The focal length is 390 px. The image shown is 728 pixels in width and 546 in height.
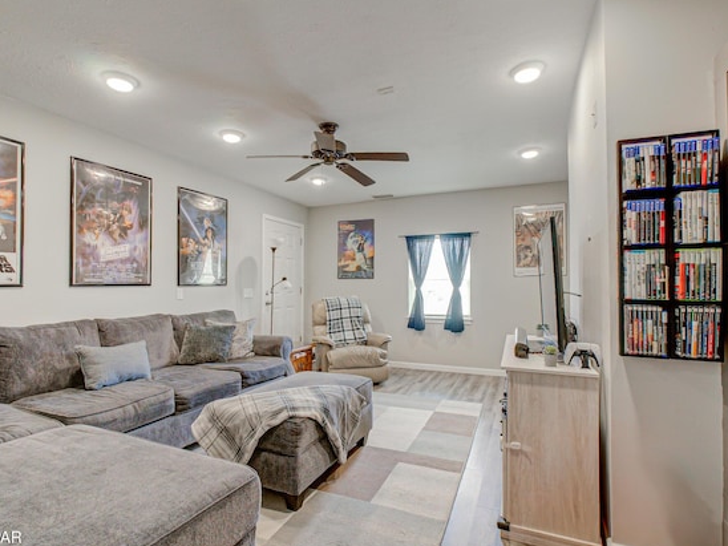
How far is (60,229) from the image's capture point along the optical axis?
304 cm

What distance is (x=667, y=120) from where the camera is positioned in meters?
1.69

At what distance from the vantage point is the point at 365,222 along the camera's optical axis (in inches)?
247

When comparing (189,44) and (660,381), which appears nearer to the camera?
(660,381)

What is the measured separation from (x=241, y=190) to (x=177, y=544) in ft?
14.6

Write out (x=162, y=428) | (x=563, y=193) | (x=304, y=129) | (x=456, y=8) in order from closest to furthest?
(x=456, y=8) < (x=162, y=428) < (x=304, y=129) < (x=563, y=193)

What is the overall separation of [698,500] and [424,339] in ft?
14.0

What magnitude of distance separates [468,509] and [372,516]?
55 cm

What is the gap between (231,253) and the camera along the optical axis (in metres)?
4.84

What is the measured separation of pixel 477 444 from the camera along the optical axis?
10.1ft

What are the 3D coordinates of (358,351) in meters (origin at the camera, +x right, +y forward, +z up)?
(-0.08, 4.86, -0.99)

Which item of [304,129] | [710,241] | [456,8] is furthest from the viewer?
[304,129]

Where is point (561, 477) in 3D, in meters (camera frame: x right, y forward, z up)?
(0.94, 1.87, -0.98)

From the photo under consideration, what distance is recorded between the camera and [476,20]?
2.02 metres

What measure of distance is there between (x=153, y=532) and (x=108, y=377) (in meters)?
2.05

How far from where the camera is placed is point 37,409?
7.30ft

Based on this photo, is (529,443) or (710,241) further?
(529,443)

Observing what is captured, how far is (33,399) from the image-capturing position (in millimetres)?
2398

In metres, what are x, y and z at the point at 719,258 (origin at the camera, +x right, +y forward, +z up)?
(1.38, 1.56, 0.06)

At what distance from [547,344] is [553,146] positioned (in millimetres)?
2516

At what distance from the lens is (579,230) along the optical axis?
2.69m

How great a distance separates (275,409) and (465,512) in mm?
1202

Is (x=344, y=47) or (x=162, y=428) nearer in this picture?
(x=344, y=47)
